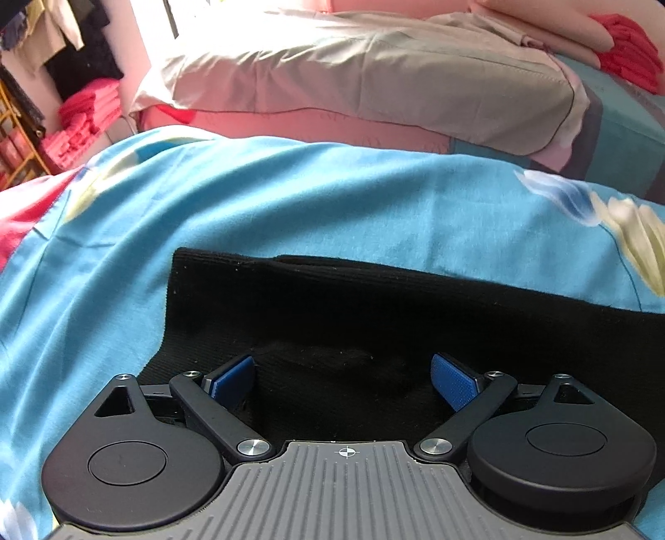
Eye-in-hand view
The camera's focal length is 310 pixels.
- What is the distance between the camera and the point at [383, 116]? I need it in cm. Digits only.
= 58.0
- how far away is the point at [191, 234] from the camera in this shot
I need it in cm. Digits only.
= 20.5
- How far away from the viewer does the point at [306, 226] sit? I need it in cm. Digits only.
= 21.0
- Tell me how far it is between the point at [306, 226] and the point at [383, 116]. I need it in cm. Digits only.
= 49.4
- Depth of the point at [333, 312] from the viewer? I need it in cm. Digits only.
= 16.0
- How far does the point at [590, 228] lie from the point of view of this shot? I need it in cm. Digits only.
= 19.5
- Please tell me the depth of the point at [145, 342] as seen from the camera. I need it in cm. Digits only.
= 17.6
